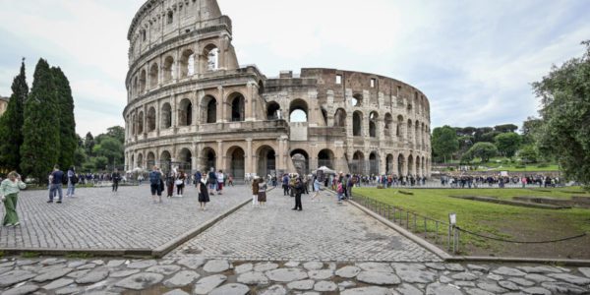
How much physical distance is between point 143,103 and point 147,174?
28.4ft

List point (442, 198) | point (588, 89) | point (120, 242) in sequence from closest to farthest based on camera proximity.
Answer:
1. point (120, 242)
2. point (588, 89)
3. point (442, 198)

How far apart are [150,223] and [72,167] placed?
9.52 metres

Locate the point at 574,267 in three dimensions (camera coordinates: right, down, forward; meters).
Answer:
(4.55, 1.96, 4.66)

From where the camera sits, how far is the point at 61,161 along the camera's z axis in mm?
25391

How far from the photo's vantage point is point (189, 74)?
30422 millimetres

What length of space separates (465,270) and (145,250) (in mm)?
5321

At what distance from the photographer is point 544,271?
14.5 feet

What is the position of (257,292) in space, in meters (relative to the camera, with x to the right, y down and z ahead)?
(-0.48, 1.84, 3.64)

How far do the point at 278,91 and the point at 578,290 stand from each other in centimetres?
2962

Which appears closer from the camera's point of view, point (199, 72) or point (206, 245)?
point (206, 245)

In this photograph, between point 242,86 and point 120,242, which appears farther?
point 242,86

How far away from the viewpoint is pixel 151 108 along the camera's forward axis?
32.9m

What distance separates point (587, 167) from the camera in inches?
286

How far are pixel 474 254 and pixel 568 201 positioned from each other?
12878mm

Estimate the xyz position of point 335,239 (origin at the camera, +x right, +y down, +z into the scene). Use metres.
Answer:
(0.90, 2.03, 6.35)

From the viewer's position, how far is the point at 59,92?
27.4 m

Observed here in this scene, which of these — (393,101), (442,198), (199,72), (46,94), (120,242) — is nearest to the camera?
(120,242)

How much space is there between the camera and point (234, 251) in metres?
5.38

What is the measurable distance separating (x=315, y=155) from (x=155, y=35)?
23.0 metres

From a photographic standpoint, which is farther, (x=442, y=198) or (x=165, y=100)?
(x=165, y=100)

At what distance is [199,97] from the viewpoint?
2805 centimetres

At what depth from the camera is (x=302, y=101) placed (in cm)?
3206
